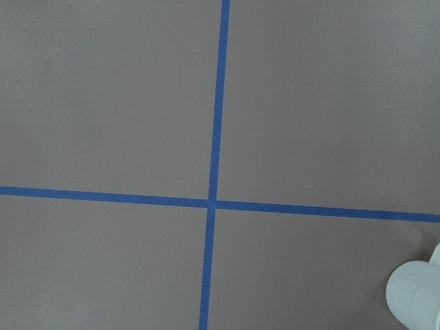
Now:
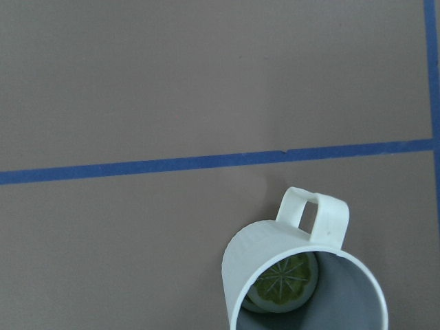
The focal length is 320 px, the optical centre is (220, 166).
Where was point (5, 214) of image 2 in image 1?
[250, 230]
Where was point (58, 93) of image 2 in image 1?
[295, 158]
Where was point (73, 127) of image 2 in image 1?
[301, 181]
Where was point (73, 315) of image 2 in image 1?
[283, 304]
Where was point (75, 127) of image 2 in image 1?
[302, 181]
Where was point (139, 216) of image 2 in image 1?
[335, 244]
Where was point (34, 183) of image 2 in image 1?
[272, 213]
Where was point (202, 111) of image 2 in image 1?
[384, 181]
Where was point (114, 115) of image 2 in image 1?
[328, 177]
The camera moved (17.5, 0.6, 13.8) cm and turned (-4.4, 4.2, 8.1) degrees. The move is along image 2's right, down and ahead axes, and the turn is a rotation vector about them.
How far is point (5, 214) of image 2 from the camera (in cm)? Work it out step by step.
Same point in image 1: (250, 230)
Lens distortion: small
Corrected for the turn = (250, 230) rotated by (4.4, -4.2, -8.1) degrees = (233, 201)
Shift in x = 233 - 5 = 228 px
Pixels from centre = 233 - 220 = 13 px
Depth = (focal length * move right - pixels from centre * move ahead) / shift = (320 * 17.5 - 13 * 13.8) / 228 = (5600 - 179.4) / 228 = 5420.6 / 228 = 23.8 cm
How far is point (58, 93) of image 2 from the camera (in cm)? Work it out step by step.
Same point in image 1: (295, 158)
Lens distortion: small
Corrected for the turn = (295, 158) rotated by (4.4, -4.2, -8.1) degrees = (267, 125)
Shift in x = 267 - 58 = 209 px
Pixels from centre = 267 - 220 = 47 px
Depth = (focal length * move right - pixels from centre * move ahead) / shift = (320 * 17.5 - 47 * 13.8) / 209 = (5600 - 648.6) / 209 = 4951.4 / 209 = 23.7 cm
